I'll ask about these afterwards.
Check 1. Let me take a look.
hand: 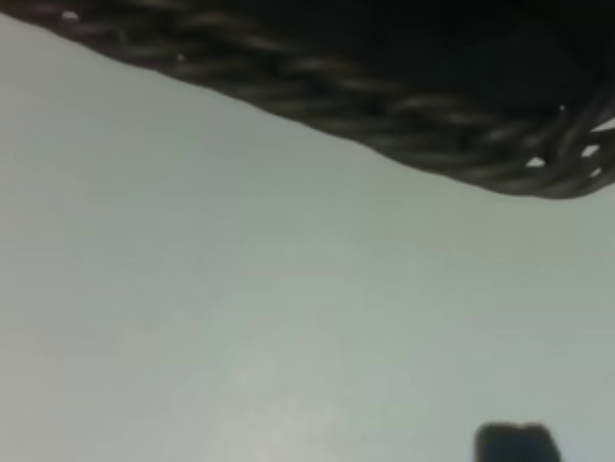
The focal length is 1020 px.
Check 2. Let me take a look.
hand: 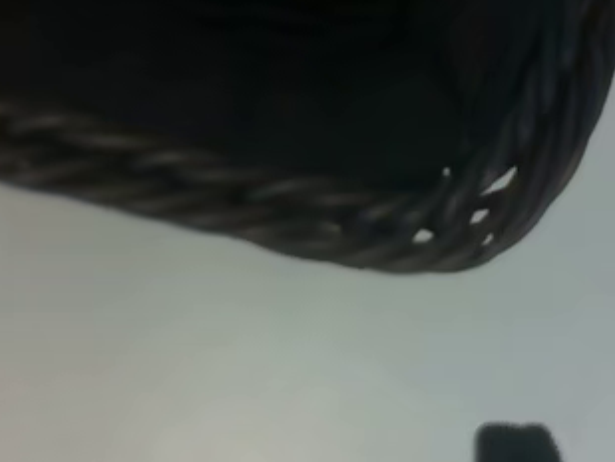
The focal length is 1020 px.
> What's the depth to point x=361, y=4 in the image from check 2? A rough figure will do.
Estimated at 21 cm.
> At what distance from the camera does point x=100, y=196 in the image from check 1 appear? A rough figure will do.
I'd estimate 24 cm.
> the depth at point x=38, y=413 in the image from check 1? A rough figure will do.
Depth: 24 cm.
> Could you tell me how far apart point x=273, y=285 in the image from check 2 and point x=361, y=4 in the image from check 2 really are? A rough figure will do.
Estimated: 6 cm.
